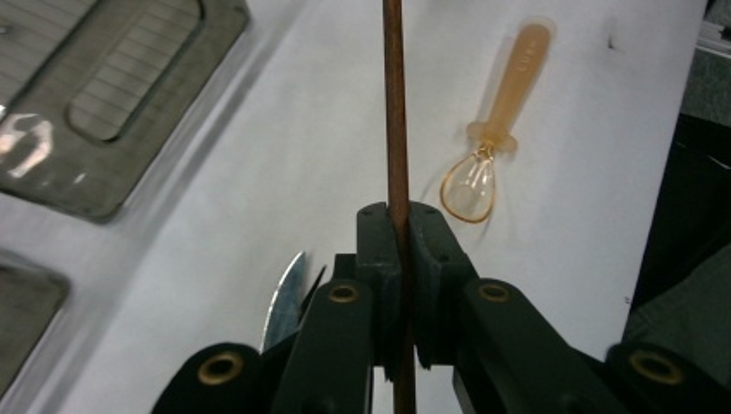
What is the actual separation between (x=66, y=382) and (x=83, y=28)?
0.153 metres

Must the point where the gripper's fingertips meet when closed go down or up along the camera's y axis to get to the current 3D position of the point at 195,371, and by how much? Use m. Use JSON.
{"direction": "down", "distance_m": 0.017}

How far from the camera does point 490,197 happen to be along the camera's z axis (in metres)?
0.194

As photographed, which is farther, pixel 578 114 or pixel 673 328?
pixel 673 328

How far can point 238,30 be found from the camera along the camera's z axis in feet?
0.716

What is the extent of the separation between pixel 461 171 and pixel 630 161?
9.2 centimetres

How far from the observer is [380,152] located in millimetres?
202

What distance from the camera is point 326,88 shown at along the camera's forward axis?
0.214m

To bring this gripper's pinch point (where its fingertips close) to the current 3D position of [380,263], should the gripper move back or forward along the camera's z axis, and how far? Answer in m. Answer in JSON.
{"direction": "back", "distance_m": 0.035}

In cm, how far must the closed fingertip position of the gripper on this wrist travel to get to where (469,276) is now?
3.9

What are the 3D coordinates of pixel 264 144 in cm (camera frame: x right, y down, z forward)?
(-5.5, -3.5, 20.4)

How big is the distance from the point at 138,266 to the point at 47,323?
45 millimetres

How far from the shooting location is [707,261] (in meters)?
0.239

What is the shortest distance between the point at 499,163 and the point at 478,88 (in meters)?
0.046

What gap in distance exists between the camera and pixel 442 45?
0.221m

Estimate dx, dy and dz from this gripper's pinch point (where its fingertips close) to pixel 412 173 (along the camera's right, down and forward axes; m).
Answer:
(0.016, -0.025, 0.085)

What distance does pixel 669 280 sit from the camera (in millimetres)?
238

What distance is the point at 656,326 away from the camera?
23.3 centimetres

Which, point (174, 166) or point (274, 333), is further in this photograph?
point (174, 166)

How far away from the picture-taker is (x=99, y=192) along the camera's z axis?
0.175 m

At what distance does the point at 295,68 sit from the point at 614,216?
19.1 centimetres

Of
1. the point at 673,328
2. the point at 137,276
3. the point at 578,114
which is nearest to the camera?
the point at 137,276

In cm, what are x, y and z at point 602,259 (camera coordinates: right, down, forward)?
(11.7, 2.6, 18.4)

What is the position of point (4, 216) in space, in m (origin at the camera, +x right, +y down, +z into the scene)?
(-0.187, 0.005, 0.193)

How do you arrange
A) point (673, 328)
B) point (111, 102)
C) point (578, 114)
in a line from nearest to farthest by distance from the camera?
point (111, 102)
point (578, 114)
point (673, 328)

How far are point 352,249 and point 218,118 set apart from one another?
4.18 inches
